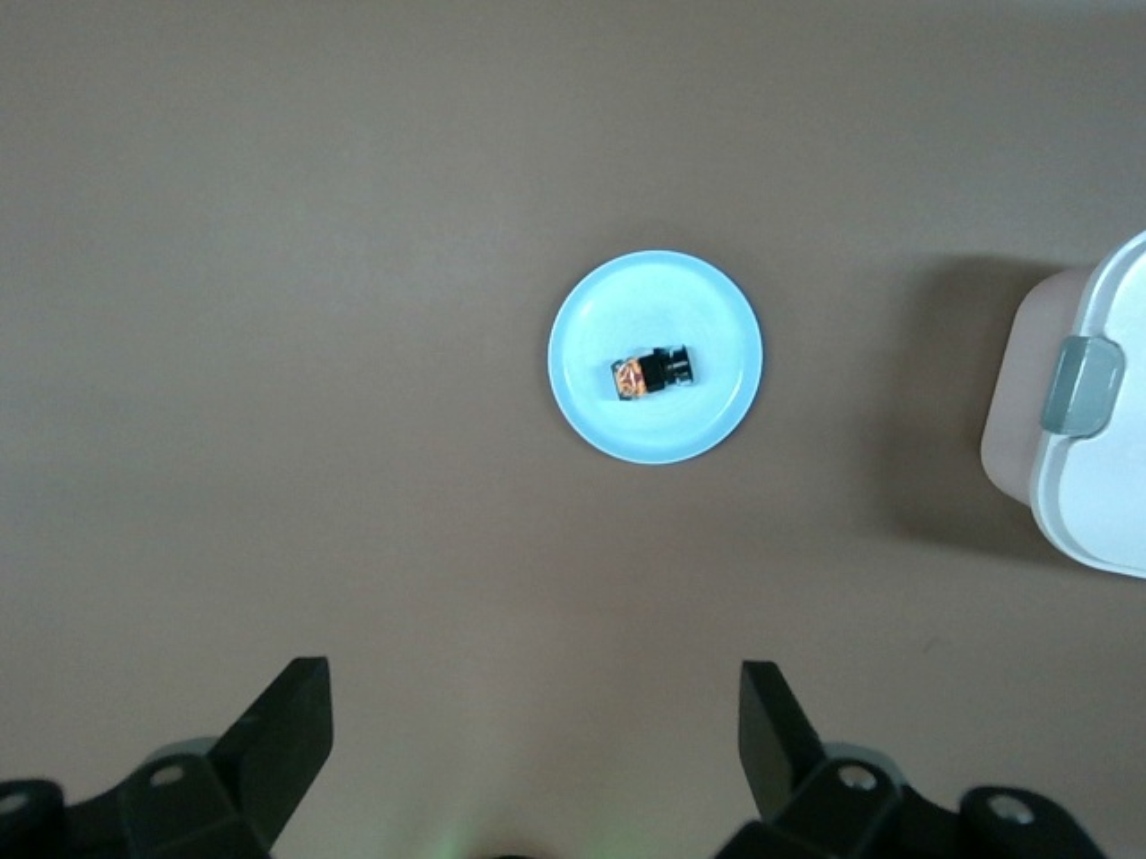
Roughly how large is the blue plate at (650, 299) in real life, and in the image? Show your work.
Actual size ≈ 18.7 cm
Edges: (548, 357), (763, 357)
Size in the image = 763 - 548 = 215 px
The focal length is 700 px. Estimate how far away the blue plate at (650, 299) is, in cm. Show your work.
Distance = focal length · actual size / size in the image = 700 · 18.7 / 215 = 60.9 cm
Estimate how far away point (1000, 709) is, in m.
0.650
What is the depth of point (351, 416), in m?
0.653
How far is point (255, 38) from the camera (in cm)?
60.4
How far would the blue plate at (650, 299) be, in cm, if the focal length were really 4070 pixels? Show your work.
Distance = focal length · actual size / size in the image = 4070 · 18.7 / 215 = 354.0 cm
